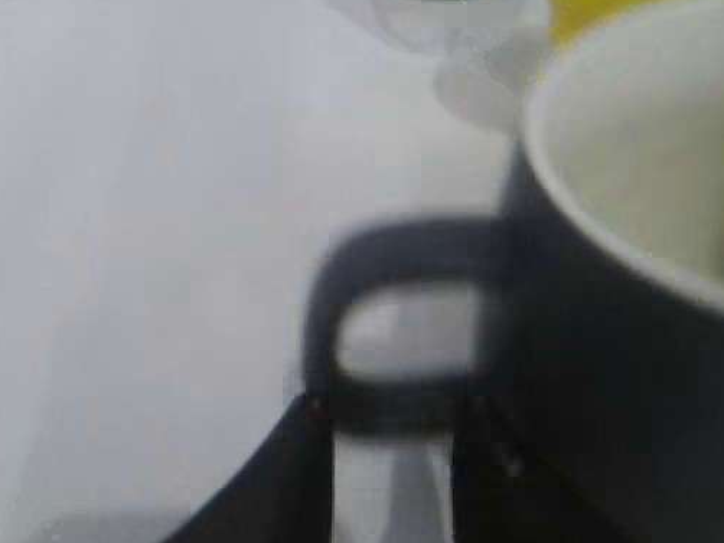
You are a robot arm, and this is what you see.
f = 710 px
- Looking at this photo, what's the depth of point (61, 65)? Answer in cm. Return JSON.
- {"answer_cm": 30.5}
- Give me the depth of point (437, 92). Answer in cm. Return JSON.
- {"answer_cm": 25.7}
- From the camera's point of view, which is nearer: point (124, 78) or point (18, 330)? Return JSON.
- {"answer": "point (18, 330)"}
